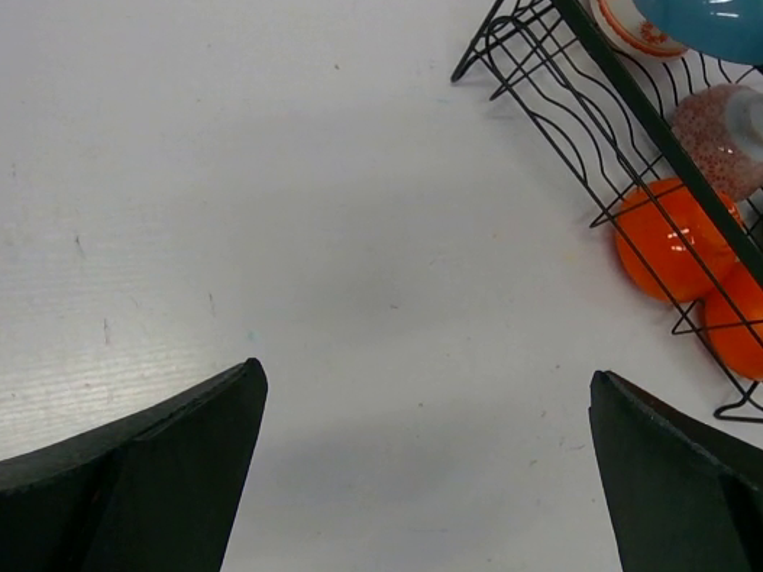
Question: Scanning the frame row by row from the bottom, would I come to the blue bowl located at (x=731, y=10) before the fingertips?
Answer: No

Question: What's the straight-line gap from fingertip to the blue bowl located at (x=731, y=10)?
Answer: 12.8 inches

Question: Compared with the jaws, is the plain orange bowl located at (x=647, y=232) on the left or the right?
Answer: Right

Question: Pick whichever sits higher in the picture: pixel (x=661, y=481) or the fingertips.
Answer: The fingertips

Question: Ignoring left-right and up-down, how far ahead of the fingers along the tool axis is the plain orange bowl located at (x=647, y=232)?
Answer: 10.4 inches

